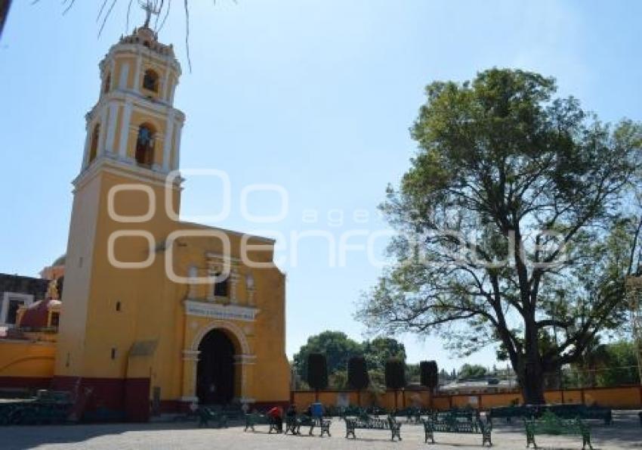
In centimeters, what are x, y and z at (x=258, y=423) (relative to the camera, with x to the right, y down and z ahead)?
(-230, 734, 2039)

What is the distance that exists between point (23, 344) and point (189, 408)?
806 cm

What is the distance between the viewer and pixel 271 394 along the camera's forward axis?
26734 millimetres

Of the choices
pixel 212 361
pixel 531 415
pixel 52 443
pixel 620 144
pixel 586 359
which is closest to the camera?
pixel 52 443

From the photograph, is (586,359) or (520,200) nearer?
(520,200)

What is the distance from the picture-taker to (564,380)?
167ft

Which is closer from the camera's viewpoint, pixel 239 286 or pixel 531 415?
pixel 531 415

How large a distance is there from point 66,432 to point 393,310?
13606 mm

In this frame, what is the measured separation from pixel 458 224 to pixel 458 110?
4.84 meters

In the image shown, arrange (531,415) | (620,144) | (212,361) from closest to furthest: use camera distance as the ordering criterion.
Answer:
1. (531,415)
2. (620,144)
3. (212,361)

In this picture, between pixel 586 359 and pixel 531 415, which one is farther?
pixel 586 359

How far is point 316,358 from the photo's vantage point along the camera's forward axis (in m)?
34.2

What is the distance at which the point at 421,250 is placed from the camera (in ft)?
79.5

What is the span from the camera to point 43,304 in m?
29.0

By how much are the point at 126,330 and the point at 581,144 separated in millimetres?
20393

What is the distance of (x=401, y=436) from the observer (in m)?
16.7

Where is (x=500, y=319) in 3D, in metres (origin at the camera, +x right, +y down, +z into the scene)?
(7.58, 3.99, 23.31)

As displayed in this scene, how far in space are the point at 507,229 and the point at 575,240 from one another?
2.77m

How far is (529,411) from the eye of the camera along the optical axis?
19.7 m

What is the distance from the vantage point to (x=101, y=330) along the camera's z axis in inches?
880

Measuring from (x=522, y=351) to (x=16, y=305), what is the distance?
3338cm

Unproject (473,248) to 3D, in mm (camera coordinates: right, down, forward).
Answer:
(6493, 999, 23547)

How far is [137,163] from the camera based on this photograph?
2555cm
